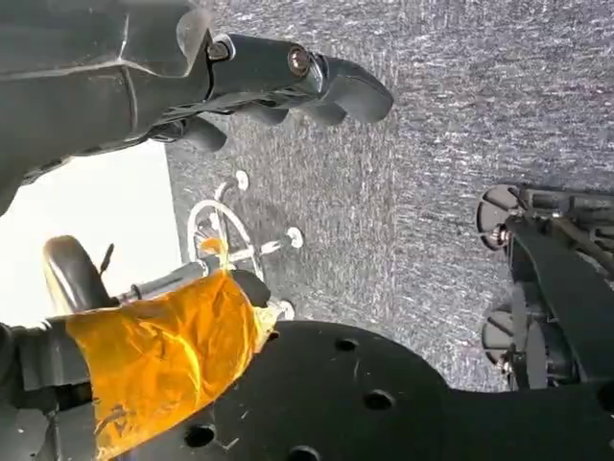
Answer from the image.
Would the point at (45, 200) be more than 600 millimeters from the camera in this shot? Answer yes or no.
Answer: yes
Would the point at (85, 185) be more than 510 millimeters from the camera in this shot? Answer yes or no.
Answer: yes
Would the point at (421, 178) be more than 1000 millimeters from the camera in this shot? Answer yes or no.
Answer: no
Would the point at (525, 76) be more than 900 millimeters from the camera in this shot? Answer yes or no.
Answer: no
